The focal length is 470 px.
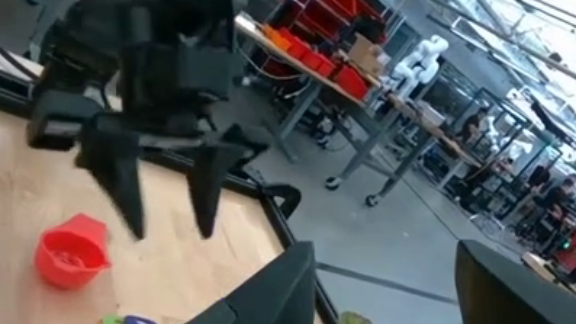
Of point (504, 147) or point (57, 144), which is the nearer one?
point (57, 144)

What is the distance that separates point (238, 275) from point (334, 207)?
3.111 m

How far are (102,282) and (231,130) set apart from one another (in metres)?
0.212

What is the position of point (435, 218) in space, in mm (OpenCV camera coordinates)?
(1706, 652, 5228)

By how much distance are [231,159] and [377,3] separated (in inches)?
205.72

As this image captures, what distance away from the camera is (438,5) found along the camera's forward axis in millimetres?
5428

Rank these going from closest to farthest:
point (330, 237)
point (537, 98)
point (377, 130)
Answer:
point (330, 237), point (377, 130), point (537, 98)

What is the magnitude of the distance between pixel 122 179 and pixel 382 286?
9.466 feet

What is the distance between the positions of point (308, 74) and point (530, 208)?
292.5 centimetres

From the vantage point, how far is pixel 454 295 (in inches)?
144.70

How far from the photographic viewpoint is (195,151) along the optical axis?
40.5cm

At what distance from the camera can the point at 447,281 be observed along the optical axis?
3.884 meters

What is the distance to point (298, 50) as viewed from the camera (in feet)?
11.812

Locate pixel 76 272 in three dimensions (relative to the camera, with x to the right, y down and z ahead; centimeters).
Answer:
(-18.5, 9.8, 43.1)

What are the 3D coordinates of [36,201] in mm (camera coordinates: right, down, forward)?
(-263, 42, 523)

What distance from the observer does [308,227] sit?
10.134ft

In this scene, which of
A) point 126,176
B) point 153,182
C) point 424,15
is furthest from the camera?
point 424,15

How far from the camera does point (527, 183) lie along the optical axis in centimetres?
485.8

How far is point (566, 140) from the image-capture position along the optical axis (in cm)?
473.0

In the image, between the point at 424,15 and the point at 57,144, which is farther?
the point at 424,15

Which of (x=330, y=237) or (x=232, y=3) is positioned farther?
(x=330, y=237)

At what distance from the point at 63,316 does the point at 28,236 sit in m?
0.099

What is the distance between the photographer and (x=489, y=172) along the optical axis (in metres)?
5.099
